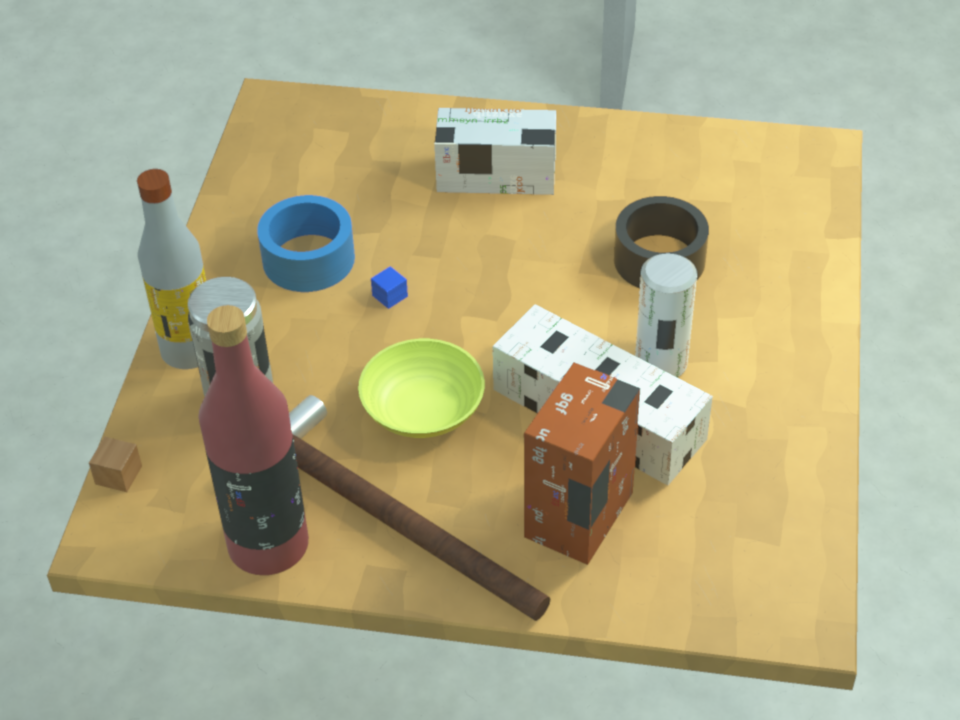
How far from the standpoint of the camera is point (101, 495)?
1.62m

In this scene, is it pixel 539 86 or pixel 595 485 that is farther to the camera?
pixel 539 86

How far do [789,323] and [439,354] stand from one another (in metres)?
0.36

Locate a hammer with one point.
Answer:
[409, 518]

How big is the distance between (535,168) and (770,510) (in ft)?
1.62

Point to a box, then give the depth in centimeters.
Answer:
[662,395], 160.1 centimeters

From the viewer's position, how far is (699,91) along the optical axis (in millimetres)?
3455

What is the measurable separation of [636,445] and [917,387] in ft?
4.72

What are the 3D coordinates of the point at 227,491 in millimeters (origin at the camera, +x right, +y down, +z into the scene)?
(-219, 114, 1466)

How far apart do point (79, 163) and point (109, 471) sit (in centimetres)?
186.4

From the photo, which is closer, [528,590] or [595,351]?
[528,590]

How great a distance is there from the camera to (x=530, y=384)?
164.9cm

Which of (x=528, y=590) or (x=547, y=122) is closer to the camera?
(x=528, y=590)

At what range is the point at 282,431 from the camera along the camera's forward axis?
1.43m

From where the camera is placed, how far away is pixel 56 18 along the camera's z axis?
3.67m

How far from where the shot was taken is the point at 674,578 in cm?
154.0

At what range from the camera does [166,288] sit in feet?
5.37

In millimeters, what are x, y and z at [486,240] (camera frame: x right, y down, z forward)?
(7, -130, 1843)

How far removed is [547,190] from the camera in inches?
74.19
